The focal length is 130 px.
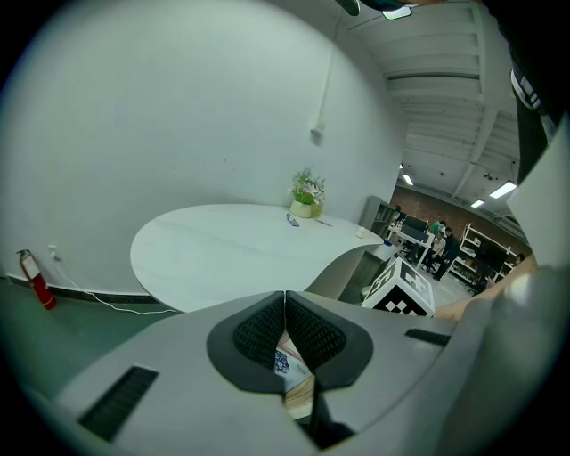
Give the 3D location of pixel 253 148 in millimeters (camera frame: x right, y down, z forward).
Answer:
(-160, -418, 675)

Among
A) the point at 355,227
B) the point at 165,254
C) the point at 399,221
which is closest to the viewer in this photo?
the point at 165,254

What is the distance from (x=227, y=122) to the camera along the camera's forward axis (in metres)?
0.556

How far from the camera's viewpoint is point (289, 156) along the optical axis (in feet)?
2.605

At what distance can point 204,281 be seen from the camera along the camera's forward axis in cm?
21.0

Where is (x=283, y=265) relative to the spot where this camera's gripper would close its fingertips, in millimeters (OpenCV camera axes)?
(-6, 46, 202)

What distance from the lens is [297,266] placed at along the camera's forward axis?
321 millimetres

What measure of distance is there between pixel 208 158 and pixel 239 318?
733 mm

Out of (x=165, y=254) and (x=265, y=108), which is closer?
(x=165, y=254)

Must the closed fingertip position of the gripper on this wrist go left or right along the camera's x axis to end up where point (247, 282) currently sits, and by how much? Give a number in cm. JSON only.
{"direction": "left", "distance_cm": 7.4}

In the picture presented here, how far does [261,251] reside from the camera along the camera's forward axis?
1.143 feet

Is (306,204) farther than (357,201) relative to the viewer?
No

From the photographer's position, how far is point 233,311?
0.073 m

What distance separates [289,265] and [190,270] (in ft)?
0.713

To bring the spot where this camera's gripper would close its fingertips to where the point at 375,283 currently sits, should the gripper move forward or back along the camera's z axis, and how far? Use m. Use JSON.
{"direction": "forward", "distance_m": 0.051}

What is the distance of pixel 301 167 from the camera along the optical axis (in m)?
0.870

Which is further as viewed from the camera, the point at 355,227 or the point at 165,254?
the point at 355,227

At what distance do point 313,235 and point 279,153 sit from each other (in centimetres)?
53.8

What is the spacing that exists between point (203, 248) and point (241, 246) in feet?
0.320

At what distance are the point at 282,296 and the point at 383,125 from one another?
78.57 inches

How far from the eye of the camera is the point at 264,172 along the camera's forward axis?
76.2 centimetres

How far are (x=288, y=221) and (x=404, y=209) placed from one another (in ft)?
19.534

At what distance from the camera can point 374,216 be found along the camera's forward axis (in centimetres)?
137.9

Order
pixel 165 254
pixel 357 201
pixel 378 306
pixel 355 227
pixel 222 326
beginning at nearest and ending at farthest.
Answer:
1. pixel 222 326
2. pixel 378 306
3. pixel 165 254
4. pixel 355 227
5. pixel 357 201

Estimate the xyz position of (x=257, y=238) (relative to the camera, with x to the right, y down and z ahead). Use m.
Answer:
(-0.077, 0.043, 0.414)

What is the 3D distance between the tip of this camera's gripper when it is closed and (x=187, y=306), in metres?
0.169

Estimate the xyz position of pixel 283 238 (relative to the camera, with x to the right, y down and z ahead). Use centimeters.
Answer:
(0.4, 4.7, 45.6)
